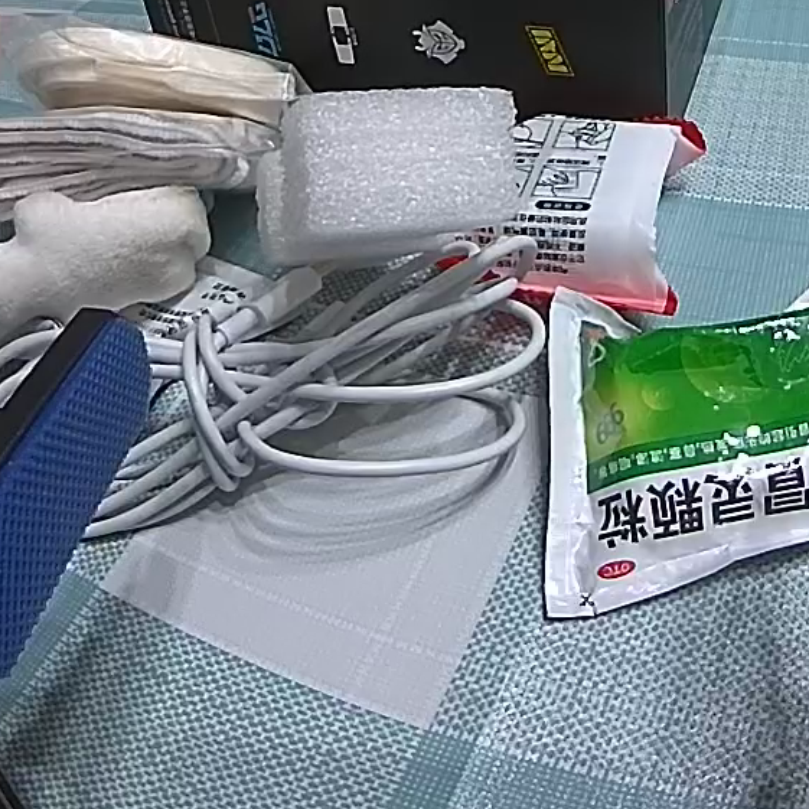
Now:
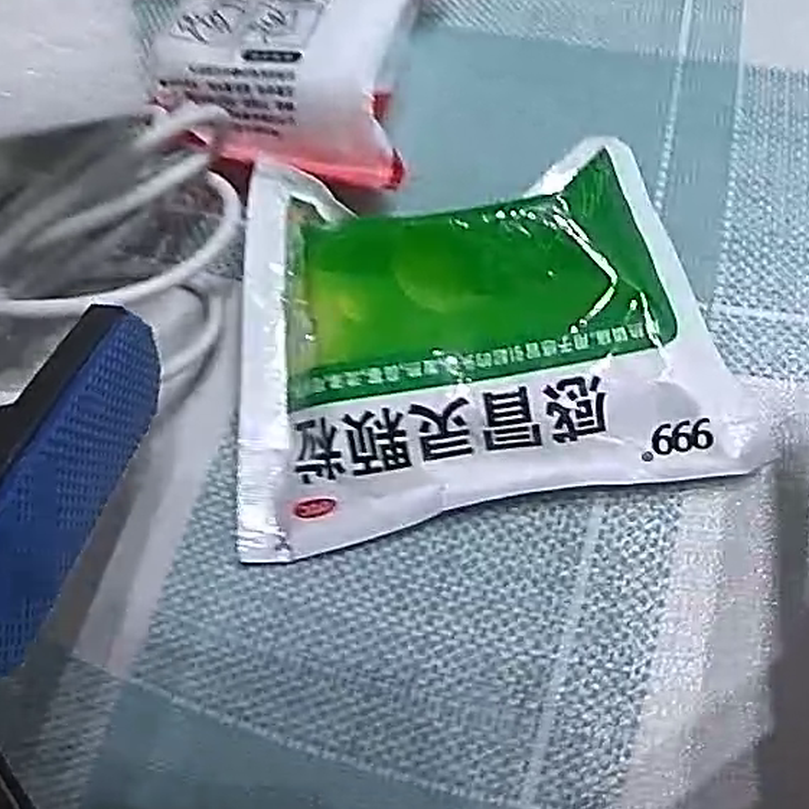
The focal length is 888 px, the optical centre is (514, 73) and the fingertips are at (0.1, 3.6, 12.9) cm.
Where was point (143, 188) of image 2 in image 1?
[463, 303]
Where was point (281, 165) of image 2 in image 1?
[575, 294]
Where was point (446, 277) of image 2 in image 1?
[729, 374]
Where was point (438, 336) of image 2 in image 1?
[727, 420]
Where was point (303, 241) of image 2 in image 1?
[601, 353]
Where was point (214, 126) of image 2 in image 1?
[520, 258]
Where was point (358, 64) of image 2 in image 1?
[637, 214]
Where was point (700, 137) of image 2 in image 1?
out of view
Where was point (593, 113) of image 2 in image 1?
out of view
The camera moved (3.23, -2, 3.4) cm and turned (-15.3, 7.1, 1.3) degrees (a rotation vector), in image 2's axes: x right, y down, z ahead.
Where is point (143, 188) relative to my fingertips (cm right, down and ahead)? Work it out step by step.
In image 1: (463, 303)
Lens distortion: too large to triangulate
Depth by eye ≈ 13.9 cm
Right of the camera ≈ -6.2 cm
Down from the camera ≈ 1.9 cm
From the fingertips = (right, down, depth) − fingertips = (-6.2, 1.9, 13.9) − (0.1, 3.6, 12.9) = (-6.3, -1.7, 1.0) cm
Is that point where the fingertips would close? no
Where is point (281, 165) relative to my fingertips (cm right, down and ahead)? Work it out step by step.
In image 1: (575, 294)
Lens distortion: small
Corrected for the turn = (575, 294) rotated by (15.3, -7.1, -1.3) degrees = (466, 52)
Shift in x = 466 − 281 = 185 px
Pixels from centre = 466 − 514 = -48 px
Depth = (focal length × move right − pixels from centre × move ahead) / shift = (888 × 3.23 − (-48) × 3.4) / 185 = (2868.24 − (-163.2)) / 185 = 3031.44 / 185 = 16.4 cm
Right of the camera = (x − centre x) × depth / focal length = (281 − 514) × 16.4 / 888 = -4.3 cm
Down from the camera = (y − centre y) × depth / focal length = (165 − 73) × 16.4 / 888 = 1.7 cm
From the fingertips = (right, down, depth) − fingertips = (-4.3, 1.7, 16.4) − (0.1, 3.6, 12.9) = (-4.4, -1.9, 3.5) cm
Is that point where the fingertips would close? no
